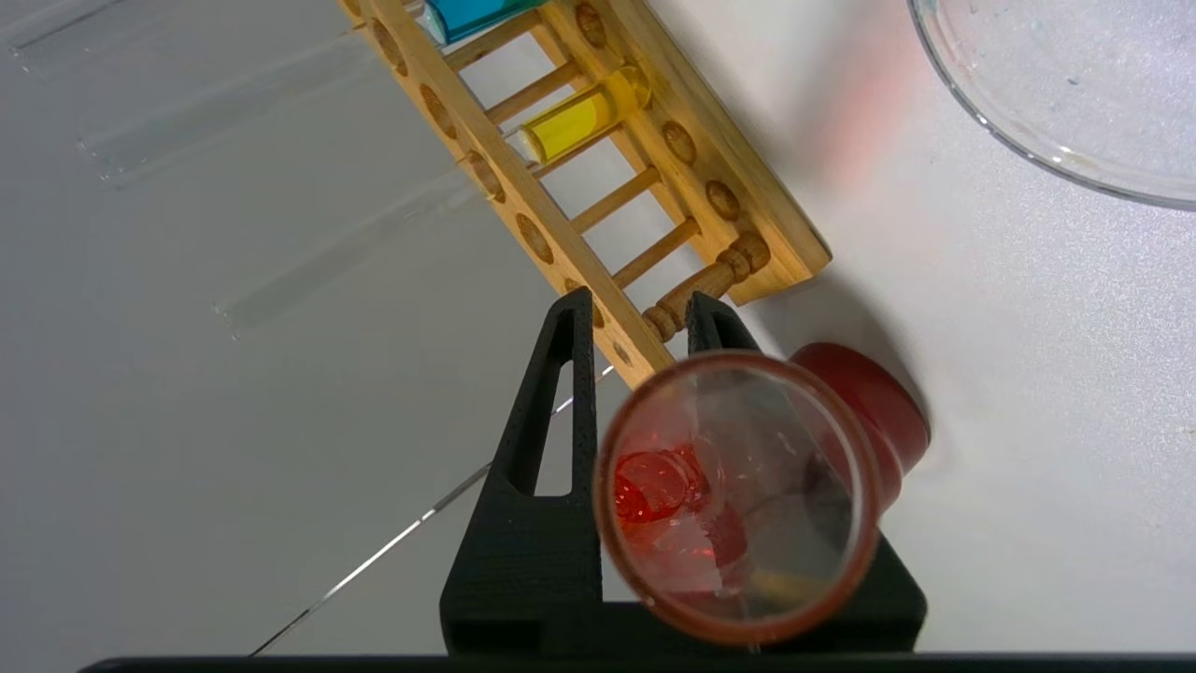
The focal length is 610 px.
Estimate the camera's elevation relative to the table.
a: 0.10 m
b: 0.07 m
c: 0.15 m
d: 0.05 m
c: 0.15 m
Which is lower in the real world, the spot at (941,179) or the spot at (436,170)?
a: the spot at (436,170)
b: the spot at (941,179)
b: the spot at (941,179)
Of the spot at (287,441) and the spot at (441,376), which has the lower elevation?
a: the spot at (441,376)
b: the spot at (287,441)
a: the spot at (441,376)
